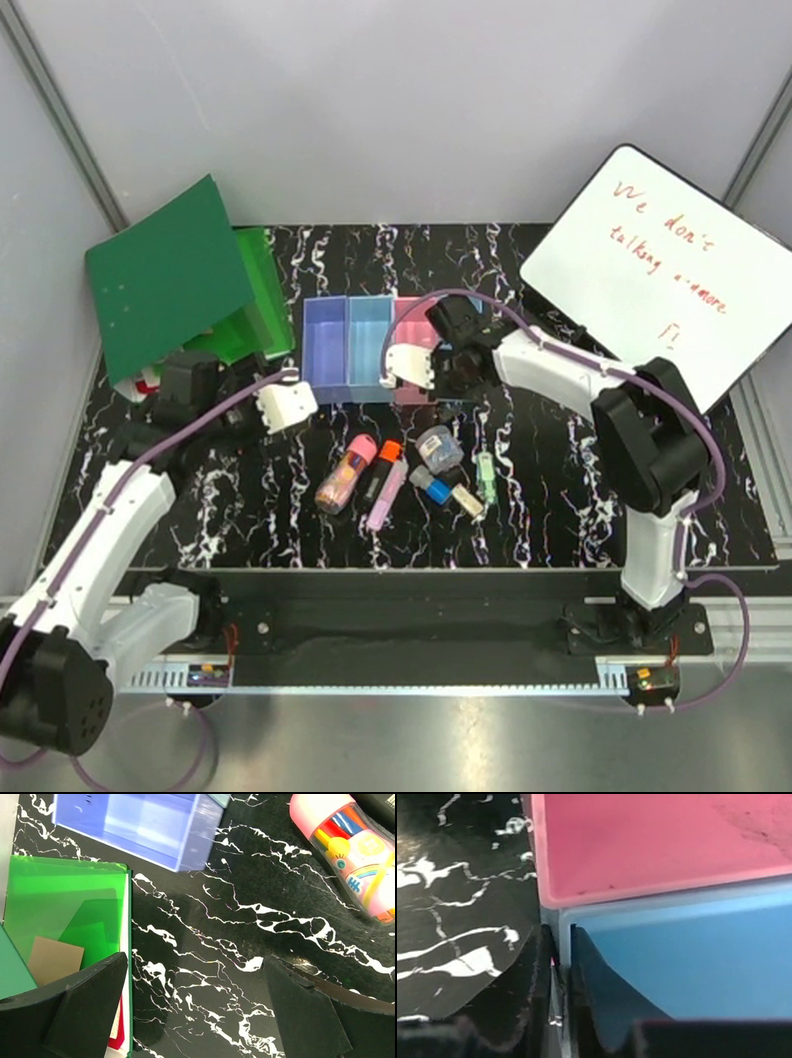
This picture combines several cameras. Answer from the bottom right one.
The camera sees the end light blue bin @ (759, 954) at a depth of 0.174 m.
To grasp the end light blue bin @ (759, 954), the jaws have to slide right.
